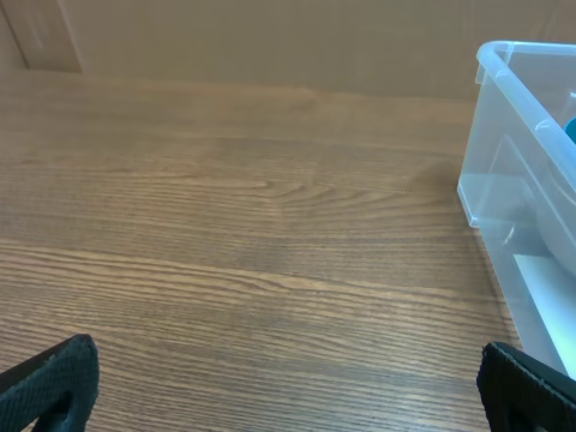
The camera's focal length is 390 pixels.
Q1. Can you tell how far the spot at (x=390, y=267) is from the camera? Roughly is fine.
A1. Roughly 32cm from the viewpoint.

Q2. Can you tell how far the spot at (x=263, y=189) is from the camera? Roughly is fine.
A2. Roughly 39cm from the viewpoint.

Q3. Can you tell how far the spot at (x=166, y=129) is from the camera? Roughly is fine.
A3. Roughly 49cm from the viewpoint.

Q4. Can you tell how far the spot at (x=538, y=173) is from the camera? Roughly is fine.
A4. Roughly 24cm from the viewpoint.

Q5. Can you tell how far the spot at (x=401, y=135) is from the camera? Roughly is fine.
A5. Roughly 48cm from the viewpoint.

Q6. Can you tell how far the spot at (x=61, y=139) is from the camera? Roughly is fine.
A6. Roughly 47cm from the viewpoint.

